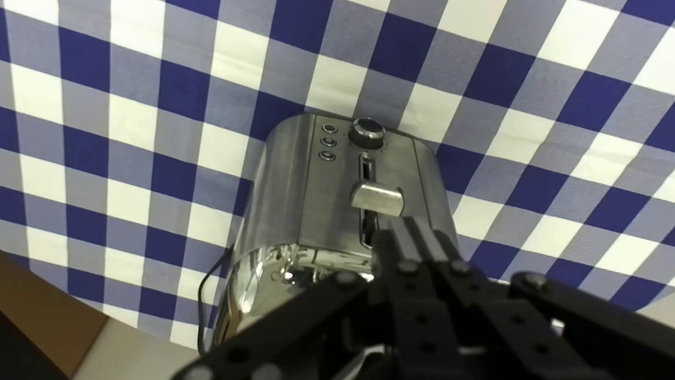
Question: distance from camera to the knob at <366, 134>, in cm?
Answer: about 32.1 centimetres

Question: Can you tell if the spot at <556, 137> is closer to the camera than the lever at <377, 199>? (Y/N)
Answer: N

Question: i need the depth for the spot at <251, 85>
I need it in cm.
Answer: about 36.1 centimetres

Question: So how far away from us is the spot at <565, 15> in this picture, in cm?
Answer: about 32.8 centimetres

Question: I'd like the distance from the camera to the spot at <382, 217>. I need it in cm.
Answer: about 26.2 centimetres

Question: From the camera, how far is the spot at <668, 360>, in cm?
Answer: about 9.7 centimetres

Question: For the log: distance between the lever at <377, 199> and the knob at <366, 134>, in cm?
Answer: about 8.4 centimetres

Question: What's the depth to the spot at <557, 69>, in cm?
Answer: about 34.8 centimetres

